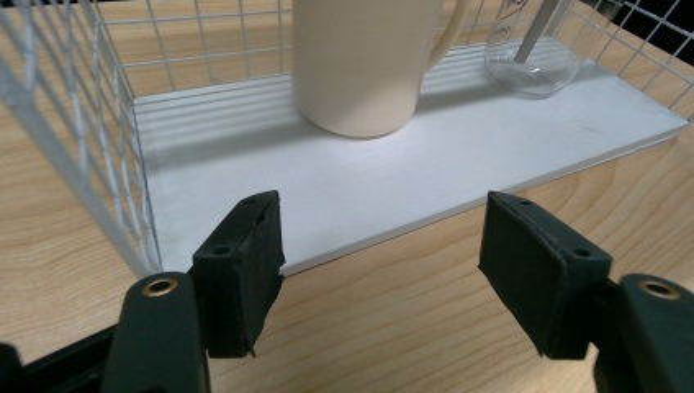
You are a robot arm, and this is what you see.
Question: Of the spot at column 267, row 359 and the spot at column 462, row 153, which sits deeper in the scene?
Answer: The spot at column 462, row 153 is farther.

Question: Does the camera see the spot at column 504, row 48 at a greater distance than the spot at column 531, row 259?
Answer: yes

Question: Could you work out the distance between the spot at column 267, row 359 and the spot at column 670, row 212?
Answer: I'd say 27.7 centimeters.

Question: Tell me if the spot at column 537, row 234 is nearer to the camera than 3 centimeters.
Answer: no

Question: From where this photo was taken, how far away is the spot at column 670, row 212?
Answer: It's roughly 24.1 centimeters from the lens.

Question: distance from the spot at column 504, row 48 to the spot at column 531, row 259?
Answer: My estimate is 24.6 centimeters.

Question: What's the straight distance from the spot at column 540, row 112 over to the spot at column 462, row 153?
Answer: Around 9.1 centimeters, point to point.

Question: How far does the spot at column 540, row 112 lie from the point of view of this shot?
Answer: 27.0 centimeters, roughly.

